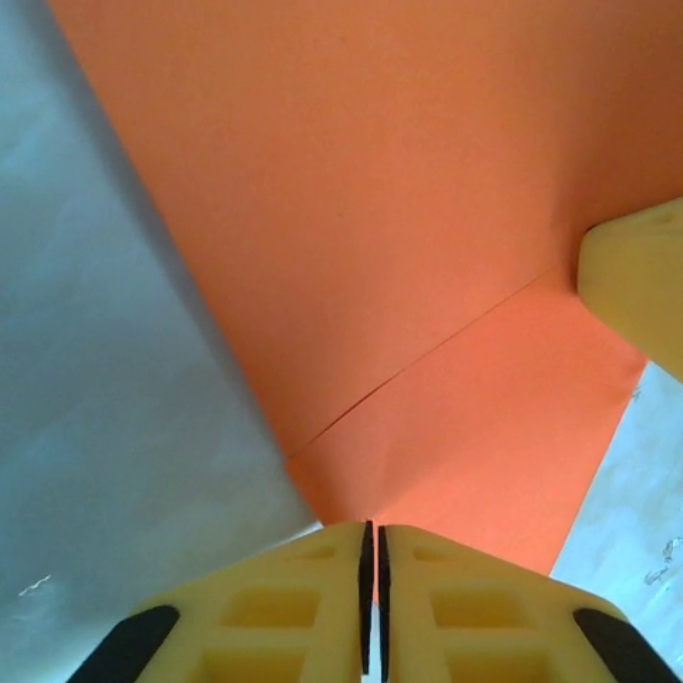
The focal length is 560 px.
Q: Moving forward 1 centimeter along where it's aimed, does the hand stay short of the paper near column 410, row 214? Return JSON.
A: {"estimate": true}
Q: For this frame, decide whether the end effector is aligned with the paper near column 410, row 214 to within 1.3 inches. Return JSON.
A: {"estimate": false}
